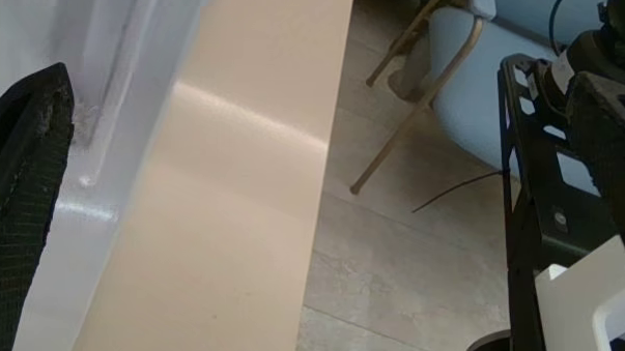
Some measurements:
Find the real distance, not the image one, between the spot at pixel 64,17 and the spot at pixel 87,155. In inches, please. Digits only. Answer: 1.5
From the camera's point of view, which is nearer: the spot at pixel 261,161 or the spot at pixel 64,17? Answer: spot at pixel 64,17
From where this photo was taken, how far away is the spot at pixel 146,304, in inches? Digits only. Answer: 13.2
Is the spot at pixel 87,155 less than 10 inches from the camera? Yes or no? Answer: Yes
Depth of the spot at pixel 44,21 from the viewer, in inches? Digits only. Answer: 4.7
